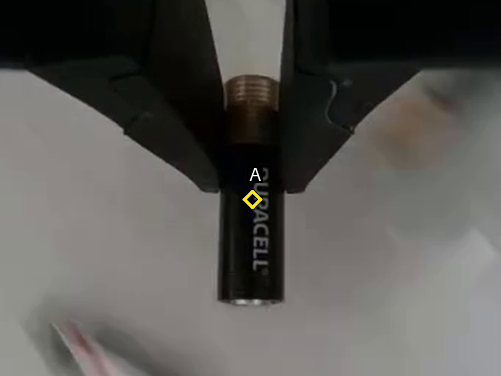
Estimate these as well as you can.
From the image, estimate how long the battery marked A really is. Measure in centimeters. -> ~4.5 cm
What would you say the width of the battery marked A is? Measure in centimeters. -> ~1.2 cm
